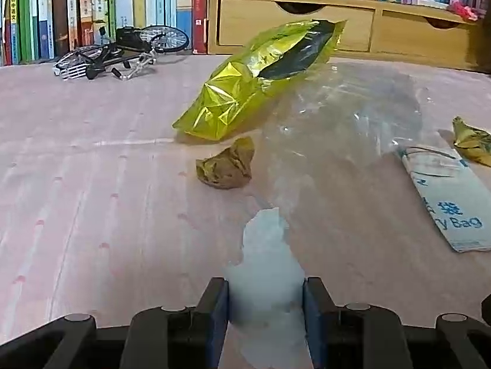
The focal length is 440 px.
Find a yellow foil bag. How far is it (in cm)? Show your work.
Position in the image: (260, 79)
Edges: (184, 135), (326, 20)
Size in pixels = sqrt((326 - 184)^2 + (135 - 20)^2) = 183 px
True size: about 13.6 cm
Depth = focal length * true size / size in pixels = 440 * 13.6 / 183 = 32.7 cm
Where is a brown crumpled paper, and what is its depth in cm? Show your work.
Position in the image: (226, 163)
Edges: (221, 151), (241, 187)
Size in pixels = sqrt((241 - 221)^2 + (187 - 151)^2) = 41 px
True size: about 2.9 cm
Depth = focal length * true size / size in pixels = 440 * 2.9 / 41 = 31.1 cm
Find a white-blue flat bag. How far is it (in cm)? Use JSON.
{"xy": [457, 199], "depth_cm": 30.1}
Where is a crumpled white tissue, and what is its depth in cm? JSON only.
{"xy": [266, 276], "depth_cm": 13.6}
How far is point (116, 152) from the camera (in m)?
0.324
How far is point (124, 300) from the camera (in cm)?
20.1
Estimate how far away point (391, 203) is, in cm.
29.3
